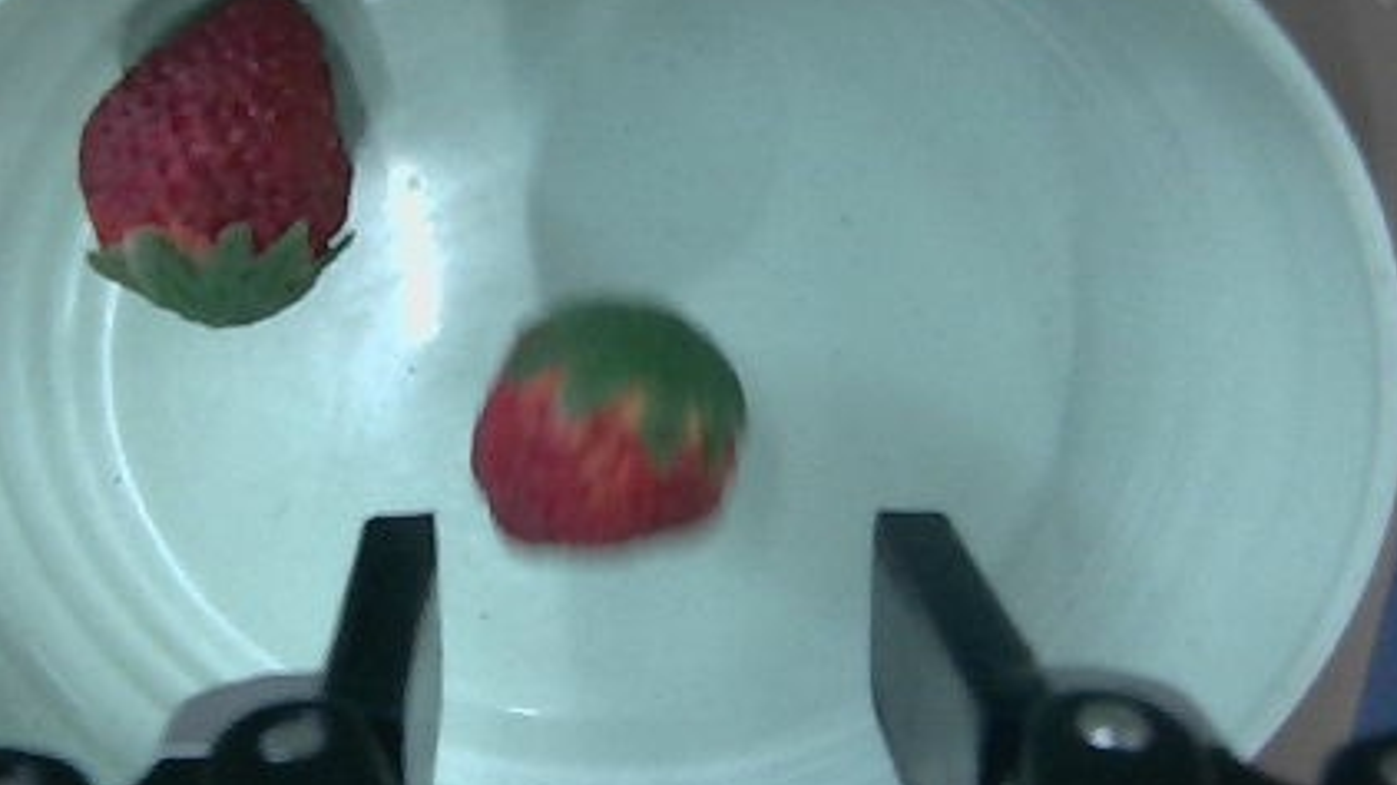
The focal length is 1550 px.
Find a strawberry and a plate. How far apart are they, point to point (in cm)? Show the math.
Strawberry: at (216, 173), depth ≈ 16.6 cm
Plate: at (756, 38), depth ≈ 18.4 cm
Gap across the image ≈ 6.2 cm
Depth gap = 18.4 - 16.6 = 1.8 cm
Total distance = sqrt(gap across the image^2 + depth gap^2) = sqrt(6.2^2 + 1.8^2) = 6.5 cm
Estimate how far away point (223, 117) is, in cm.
16.6
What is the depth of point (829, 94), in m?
0.188
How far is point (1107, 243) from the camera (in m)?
0.194
